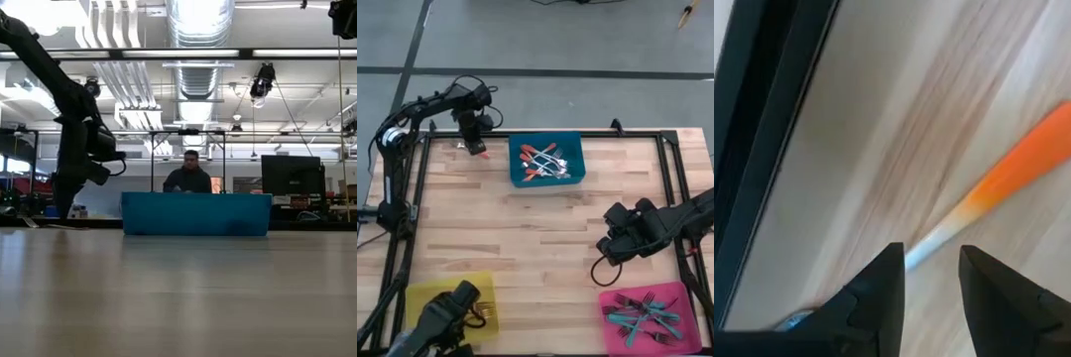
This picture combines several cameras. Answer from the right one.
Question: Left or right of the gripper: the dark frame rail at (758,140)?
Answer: left

